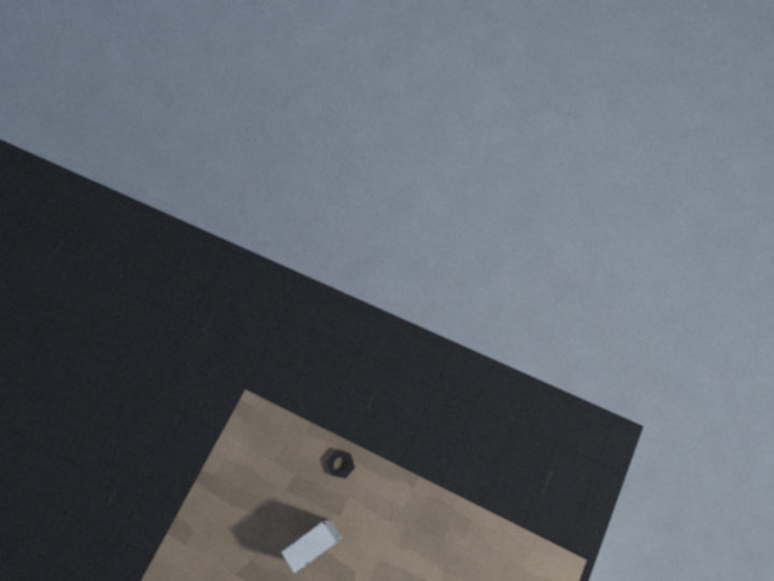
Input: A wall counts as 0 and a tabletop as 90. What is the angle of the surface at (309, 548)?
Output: Approx. 90 deg.
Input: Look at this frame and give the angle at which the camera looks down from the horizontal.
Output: Approx. 73 deg.
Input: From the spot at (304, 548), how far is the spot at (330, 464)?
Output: Approx. 10.9 cm.
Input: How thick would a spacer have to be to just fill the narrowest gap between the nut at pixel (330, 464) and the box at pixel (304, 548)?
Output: Approx. 4.3 cm.
